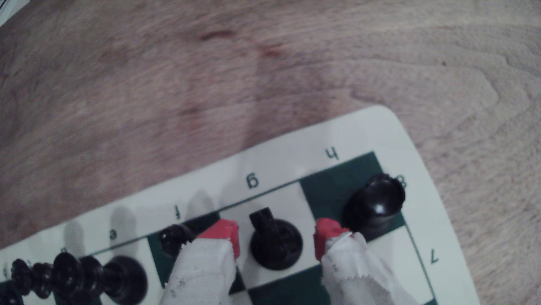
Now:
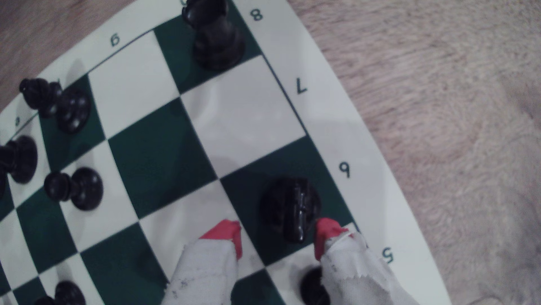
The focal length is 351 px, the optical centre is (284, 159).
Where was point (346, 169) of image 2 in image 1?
out of view
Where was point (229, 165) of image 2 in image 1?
out of view
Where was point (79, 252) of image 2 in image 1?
out of view
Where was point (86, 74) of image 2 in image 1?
[217, 214]
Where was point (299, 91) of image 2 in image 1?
[432, 262]
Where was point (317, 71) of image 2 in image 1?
[446, 244]
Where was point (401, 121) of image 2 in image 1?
[496, 280]
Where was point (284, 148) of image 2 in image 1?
out of view
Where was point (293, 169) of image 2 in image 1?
out of view
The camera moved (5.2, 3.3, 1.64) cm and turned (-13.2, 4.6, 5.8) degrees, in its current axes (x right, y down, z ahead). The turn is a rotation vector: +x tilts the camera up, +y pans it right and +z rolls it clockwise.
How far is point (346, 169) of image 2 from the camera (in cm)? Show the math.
Match in image 1: out of view, so can't triangulate
Depth by eye ≈ 13.0 cm
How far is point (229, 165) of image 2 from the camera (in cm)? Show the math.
Match in image 1: out of view, so can't triangulate
Depth by eye ≈ 12.9 cm
